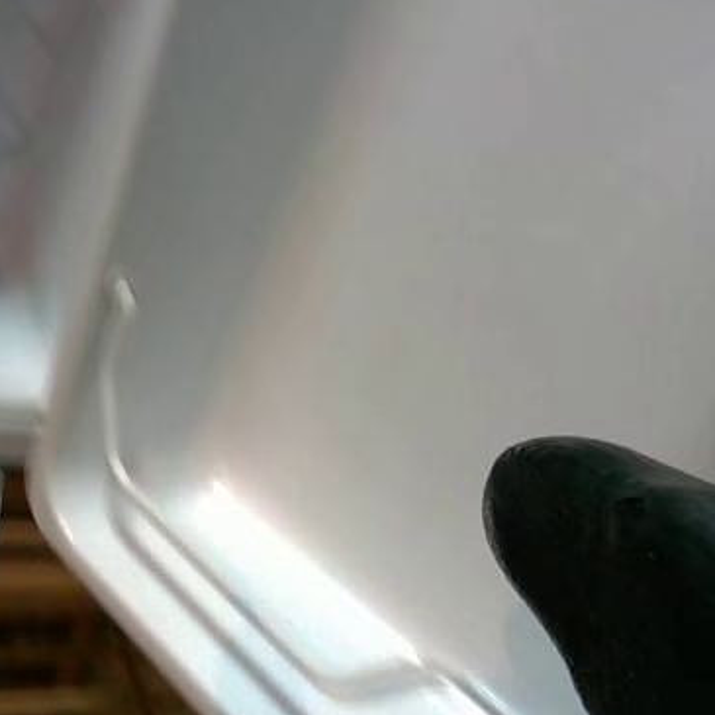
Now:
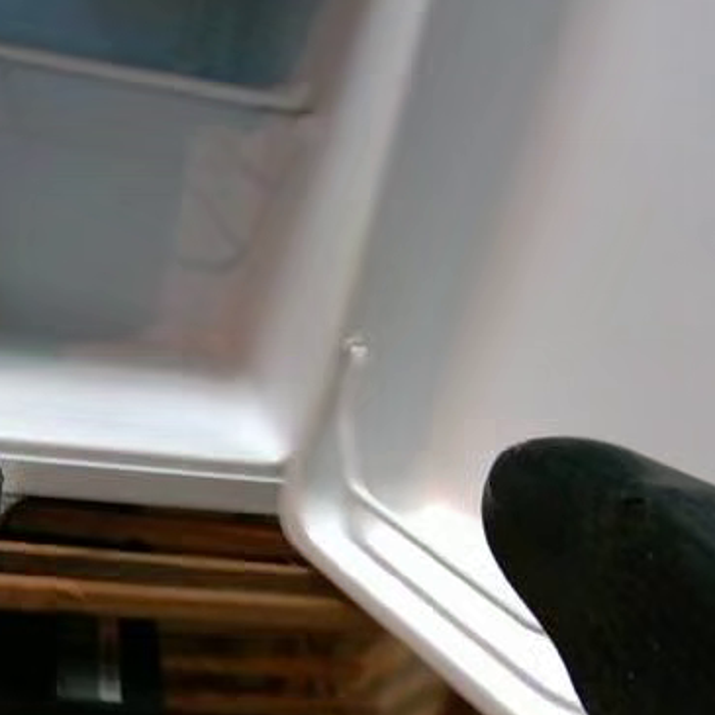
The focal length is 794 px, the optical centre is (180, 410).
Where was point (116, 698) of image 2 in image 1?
out of view
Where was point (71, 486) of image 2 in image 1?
out of view
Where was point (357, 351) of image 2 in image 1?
[120, 295]
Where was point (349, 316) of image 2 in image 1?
[118, 243]
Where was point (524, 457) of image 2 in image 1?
on the gripper
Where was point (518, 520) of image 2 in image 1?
on the gripper
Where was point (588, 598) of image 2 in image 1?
on the gripper
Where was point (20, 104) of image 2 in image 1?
out of view
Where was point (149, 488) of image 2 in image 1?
out of view
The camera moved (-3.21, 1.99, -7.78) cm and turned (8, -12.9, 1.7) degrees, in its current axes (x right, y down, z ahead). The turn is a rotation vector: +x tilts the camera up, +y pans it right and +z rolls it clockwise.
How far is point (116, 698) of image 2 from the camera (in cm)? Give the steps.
In image 1: out of view, so can't triangulate
Depth ≈ 53.7 cm
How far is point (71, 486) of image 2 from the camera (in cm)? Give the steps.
In image 1: out of view, so can't triangulate
Depth ≈ 43.2 cm
